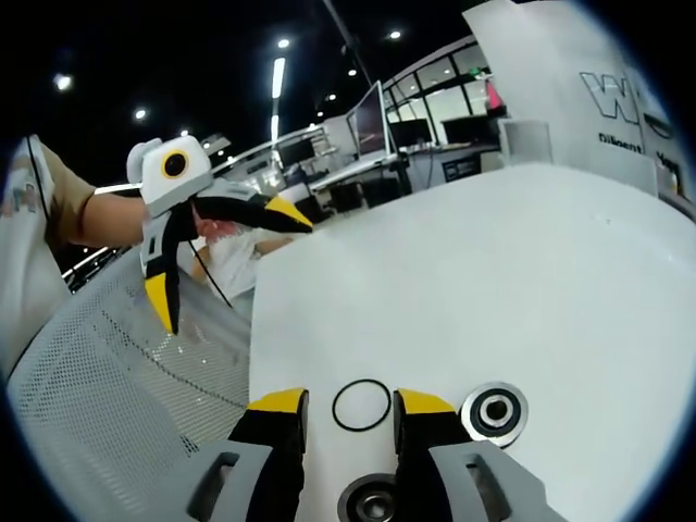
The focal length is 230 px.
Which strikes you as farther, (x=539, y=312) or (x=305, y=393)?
(x=539, y=312)

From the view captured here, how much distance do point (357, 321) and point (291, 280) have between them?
167 millimetres

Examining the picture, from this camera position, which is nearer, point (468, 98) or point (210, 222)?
point (210, 222)

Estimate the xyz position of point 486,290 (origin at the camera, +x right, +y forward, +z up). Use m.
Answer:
(0.136, 0.201, -0.015)

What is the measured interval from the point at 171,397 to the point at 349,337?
24.3cm

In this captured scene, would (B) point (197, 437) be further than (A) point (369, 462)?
Yes

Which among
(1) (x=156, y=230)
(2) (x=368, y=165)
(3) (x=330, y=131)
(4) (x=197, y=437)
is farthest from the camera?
(3) (x=330, y=131)

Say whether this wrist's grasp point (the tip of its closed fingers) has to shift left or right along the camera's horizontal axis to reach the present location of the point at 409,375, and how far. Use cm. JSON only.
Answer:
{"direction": "right", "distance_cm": 4.0}

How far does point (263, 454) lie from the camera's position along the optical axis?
0.05 m

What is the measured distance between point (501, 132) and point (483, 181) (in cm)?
113.7

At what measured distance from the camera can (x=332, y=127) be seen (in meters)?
3.97

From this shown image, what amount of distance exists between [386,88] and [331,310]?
478.0 centimetres

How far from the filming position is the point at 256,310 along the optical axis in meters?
0.31

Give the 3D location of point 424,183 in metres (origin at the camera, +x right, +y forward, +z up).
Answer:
(0.661, 1.867, 0.832)

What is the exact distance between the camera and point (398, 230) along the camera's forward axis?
399 millimetres

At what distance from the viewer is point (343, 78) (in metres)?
2.92

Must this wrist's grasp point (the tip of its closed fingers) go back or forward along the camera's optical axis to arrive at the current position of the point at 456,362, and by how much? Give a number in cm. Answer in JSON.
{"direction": "forward", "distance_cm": 2.6}

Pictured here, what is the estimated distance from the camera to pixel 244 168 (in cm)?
397.9

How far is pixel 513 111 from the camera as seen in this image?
4.298 feet

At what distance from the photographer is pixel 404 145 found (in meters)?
2.18

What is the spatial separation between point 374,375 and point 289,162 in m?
3.68

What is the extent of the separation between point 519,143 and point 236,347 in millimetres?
1872

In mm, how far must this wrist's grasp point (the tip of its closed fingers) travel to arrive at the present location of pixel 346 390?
45

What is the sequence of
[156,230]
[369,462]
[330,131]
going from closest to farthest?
[369,462]
[156,230]
[330,131]

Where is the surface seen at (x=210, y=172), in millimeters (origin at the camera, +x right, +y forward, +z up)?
(-141, 183, 105)

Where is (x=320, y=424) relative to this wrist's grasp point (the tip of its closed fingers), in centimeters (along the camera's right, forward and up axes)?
(-2.6, 1.5, -4.6)

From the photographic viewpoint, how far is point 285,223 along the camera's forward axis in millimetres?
190
